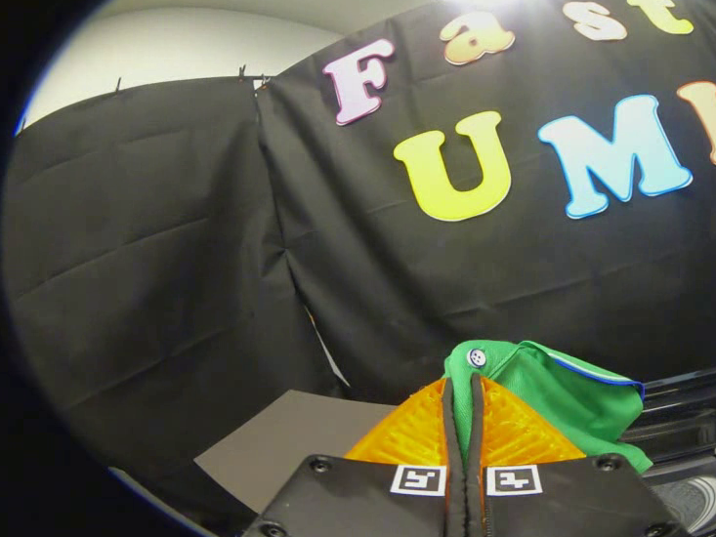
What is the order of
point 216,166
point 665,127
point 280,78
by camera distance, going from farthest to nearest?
point 280,78, point 216,166, point 665,127

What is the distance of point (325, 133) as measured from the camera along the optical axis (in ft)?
3.229

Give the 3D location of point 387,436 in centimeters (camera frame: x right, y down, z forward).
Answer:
(0.5, 6.5, 9.4)

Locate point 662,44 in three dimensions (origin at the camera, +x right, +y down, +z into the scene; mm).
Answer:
(785, -780, 361)

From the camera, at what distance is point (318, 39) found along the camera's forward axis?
1873mm

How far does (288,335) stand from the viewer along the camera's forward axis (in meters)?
1.008

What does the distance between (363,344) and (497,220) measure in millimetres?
623

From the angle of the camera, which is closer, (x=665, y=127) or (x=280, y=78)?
(x=665, y=127)

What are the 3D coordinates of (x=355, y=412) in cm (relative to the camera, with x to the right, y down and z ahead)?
(-2.1, 24.5, 44.1)

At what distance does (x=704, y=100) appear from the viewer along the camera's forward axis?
342 millimetres

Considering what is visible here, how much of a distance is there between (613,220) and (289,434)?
877mm

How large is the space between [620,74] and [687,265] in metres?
0.649

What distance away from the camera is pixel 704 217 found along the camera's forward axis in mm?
439

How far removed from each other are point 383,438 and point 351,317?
95.8 centimetres

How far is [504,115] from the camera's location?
0.720 metres

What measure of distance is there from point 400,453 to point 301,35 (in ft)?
8.711

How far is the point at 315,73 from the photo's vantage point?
98.3 cm

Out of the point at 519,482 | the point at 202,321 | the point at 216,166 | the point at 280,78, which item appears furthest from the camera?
the point at 280,78

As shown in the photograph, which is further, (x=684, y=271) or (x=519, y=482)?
(x=684, y=271)

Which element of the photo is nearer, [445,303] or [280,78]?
[445,303]

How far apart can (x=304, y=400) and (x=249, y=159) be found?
0.885 m

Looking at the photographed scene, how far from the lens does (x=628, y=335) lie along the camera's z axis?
24.32 inches

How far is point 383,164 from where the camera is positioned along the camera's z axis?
3.051 ft
